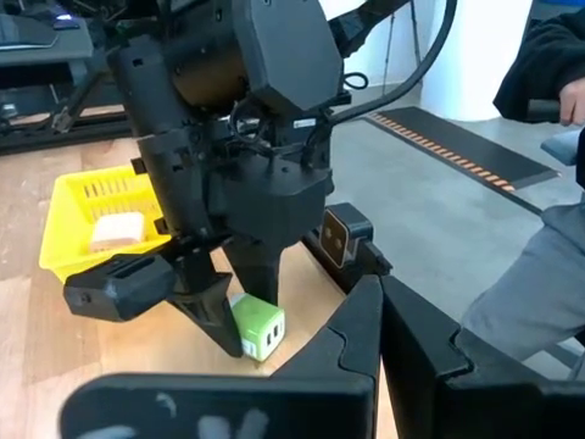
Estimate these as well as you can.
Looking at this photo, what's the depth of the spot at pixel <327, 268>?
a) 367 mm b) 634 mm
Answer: a) 367 mm
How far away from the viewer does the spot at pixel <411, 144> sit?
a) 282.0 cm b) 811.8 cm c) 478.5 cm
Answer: a) 282.0 cm
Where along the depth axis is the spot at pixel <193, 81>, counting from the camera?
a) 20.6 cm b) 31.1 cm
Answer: a) 20.6 cm
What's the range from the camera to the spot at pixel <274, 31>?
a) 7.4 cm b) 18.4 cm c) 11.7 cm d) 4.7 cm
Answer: b) 18.4 cm
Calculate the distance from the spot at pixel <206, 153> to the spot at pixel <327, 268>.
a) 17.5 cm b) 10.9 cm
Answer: a) 17.5 cm
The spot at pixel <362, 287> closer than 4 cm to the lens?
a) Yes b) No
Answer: b) No
